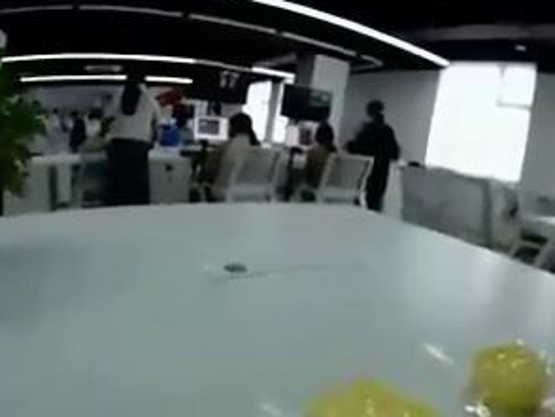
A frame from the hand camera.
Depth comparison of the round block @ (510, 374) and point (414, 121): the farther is point (414, 121).
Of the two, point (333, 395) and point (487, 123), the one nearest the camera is point (333, 395).
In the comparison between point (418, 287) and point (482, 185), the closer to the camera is point (418, 287).
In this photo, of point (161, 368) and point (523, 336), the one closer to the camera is point (161, 368).
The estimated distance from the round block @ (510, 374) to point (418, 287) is 26.2 cm.
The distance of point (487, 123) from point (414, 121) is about 95.7 cm.
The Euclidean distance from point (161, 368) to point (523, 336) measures 41.7 cm.
